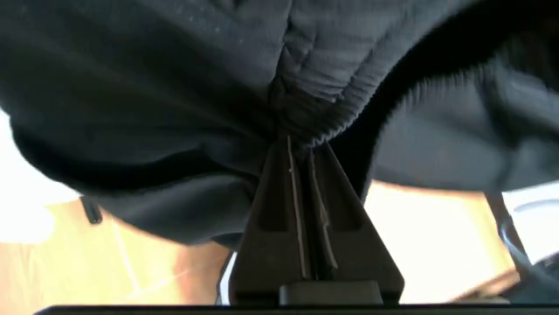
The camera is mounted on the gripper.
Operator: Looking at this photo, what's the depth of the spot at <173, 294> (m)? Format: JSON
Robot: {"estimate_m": 1.155}
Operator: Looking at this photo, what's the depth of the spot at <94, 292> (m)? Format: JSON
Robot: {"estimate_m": 1.111}
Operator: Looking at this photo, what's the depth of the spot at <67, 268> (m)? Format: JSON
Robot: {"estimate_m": 1.114}
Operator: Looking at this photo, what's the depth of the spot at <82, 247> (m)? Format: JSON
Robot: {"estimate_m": 1.129}
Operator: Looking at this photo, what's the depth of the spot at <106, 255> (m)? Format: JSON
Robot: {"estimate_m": 1.143}
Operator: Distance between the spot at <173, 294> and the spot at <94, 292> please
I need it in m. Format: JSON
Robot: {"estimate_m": 0.300}
